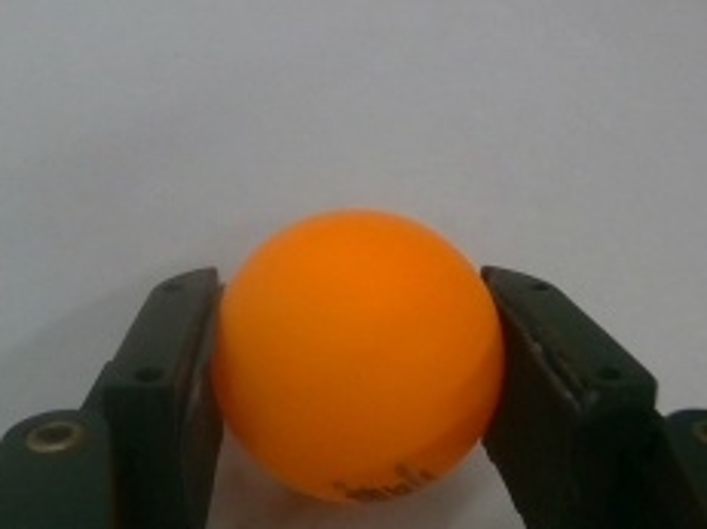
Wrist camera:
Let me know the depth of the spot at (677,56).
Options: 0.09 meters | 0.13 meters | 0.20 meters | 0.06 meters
0.20 meters
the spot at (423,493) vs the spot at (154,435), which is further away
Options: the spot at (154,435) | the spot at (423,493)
the spot at (423,493)
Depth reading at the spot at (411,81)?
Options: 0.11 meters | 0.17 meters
0.17 meters
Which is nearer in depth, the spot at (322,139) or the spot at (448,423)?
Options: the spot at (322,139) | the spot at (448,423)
the spot at (448,423)
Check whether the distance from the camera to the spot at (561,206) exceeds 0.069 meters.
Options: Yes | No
Yes
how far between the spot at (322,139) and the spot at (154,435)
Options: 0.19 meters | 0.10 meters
0.10 meters
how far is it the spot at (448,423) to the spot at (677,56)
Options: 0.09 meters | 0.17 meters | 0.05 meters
0.17 meters
